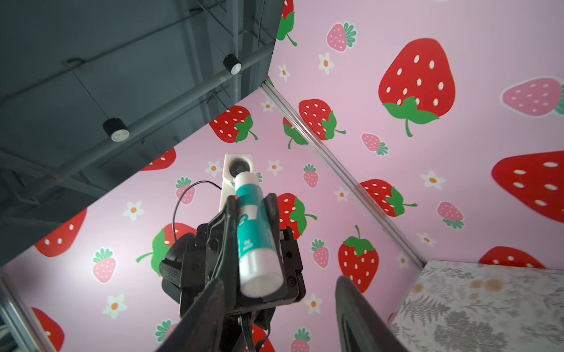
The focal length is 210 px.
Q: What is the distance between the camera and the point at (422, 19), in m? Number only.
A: 0.411
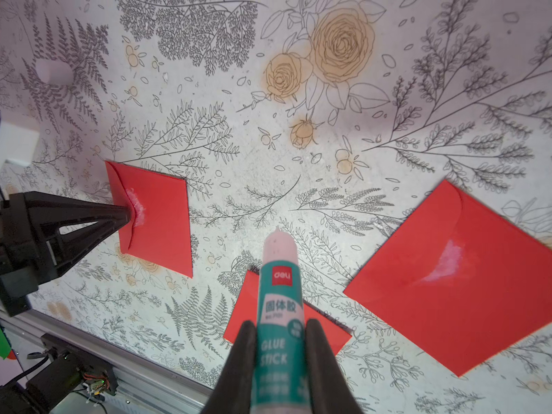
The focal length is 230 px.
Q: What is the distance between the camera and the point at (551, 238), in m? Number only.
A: 0.139
